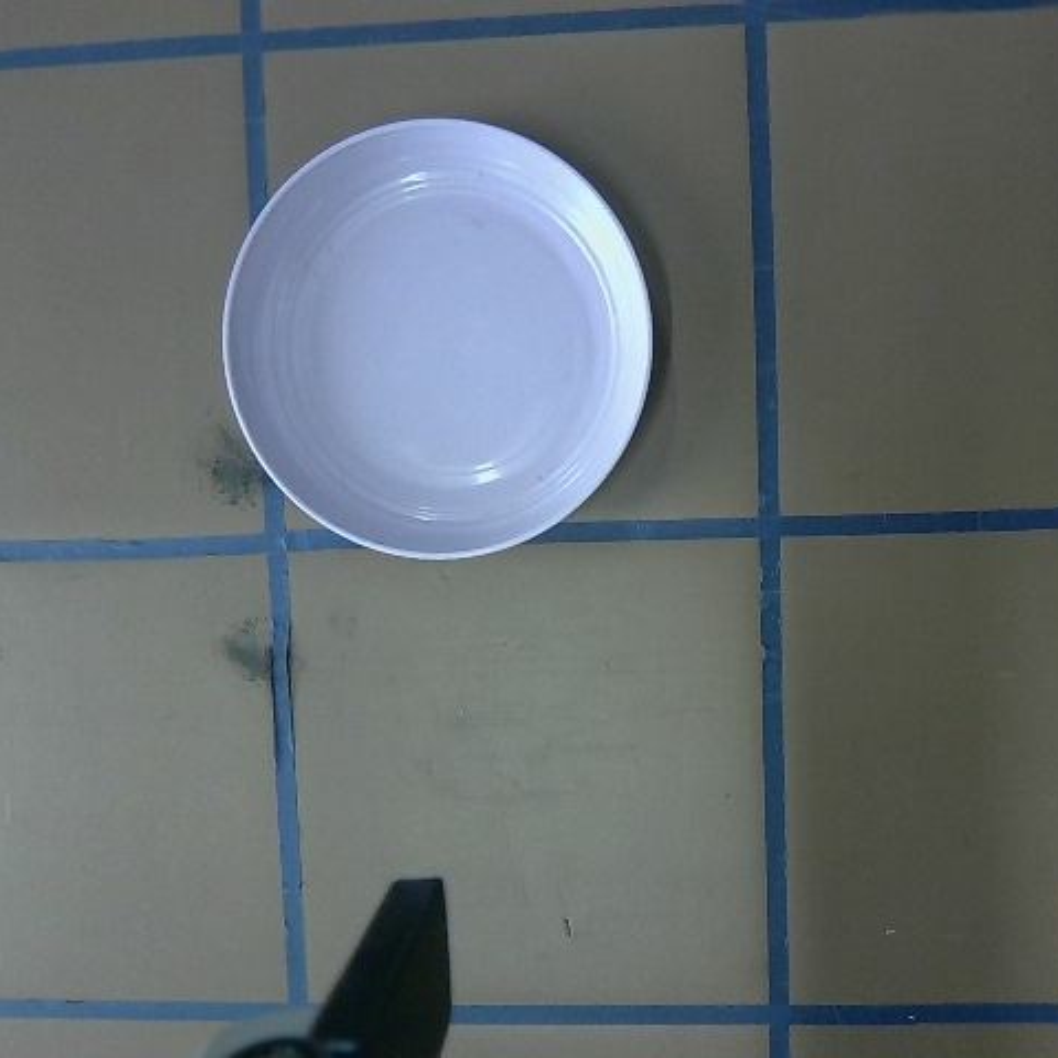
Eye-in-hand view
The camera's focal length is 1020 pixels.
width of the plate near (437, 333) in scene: 199 millimeters.
